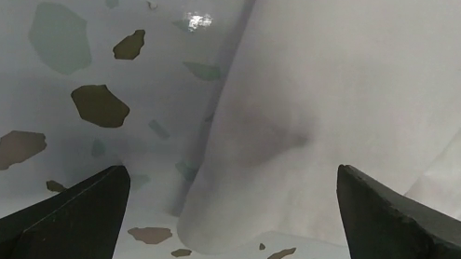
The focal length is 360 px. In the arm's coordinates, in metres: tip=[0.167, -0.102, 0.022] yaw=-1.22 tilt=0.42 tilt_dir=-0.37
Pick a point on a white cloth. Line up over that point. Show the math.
White cloth: at (388, 61)
Going straight down, the gripper lands at: (222, 151)
Offset right in the image: about 0.077 m
Offset up in the image: about 0.035 m
Image right, in the arm's axes = (cos(yaw), sin(yaw)) = (cos(-1.22), sin(-1.22)) = (0.344, -0.939)
Image up, in the arm's axes = (-sin(yaw), cos(yaw)) = (0.939, 0.344)
Move = offset right * image right + offset up * image up = 0.077 * (0.344, -0.939) + 0.035 * (0.939, 0.344) = (0.059, -0.060) m
Target = tip + move = (0.167, -0.102) + (0.059, -0.060) = (0.226, -0.162) m
Length of the move = sqrt(0.059^2 + (-0.060)^2) = 0.084 m
Already lined up (within 0.02 m)? 0.084 >= 0.02, so no
